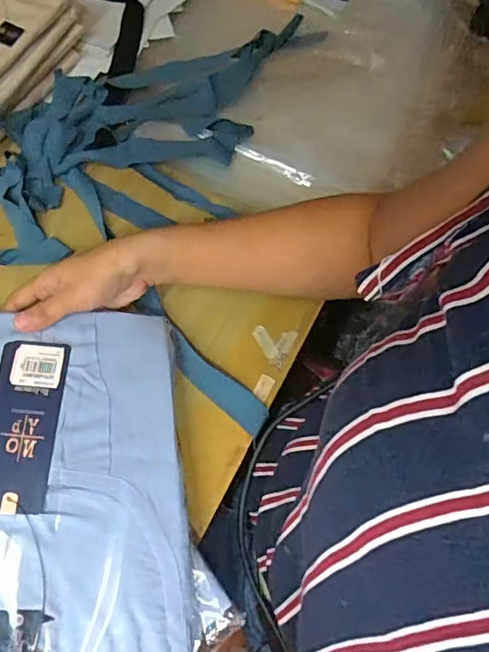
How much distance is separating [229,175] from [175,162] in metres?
0.055

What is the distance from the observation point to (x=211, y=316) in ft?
1.487

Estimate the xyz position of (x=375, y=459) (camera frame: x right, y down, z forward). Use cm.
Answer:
(5.0, 5.4, 22.9)

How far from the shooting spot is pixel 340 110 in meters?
0.549

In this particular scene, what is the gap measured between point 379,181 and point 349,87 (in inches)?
4.69

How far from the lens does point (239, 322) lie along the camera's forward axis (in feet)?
1.501

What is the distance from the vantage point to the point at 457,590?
20.2 cm

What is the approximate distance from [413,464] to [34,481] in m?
0.231

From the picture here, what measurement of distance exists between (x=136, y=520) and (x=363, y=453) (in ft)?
0.556

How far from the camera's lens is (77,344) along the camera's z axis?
1.232ft

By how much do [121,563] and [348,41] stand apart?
1.872ft

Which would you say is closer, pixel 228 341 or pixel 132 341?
pixel 132 341

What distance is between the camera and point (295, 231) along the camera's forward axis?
389 millimetres

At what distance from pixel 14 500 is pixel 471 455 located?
26.0cm

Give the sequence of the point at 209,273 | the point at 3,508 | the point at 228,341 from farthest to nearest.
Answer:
1. the point at 228,341
2. the point at 209,273
3. the point at 3,508

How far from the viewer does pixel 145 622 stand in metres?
0.316

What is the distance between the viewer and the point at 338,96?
558 millimetres

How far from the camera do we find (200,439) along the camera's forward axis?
416 mm

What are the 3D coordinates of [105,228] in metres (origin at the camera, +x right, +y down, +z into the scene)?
(-0.134, -0.091, 0.471)

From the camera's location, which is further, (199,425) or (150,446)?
(199,425)

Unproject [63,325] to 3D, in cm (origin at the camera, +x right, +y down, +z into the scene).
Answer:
(-14.1, 0.0, 38.0)

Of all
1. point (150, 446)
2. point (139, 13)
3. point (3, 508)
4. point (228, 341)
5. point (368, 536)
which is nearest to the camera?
point (368, 536)

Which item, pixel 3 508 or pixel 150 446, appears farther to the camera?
pixel 150 446
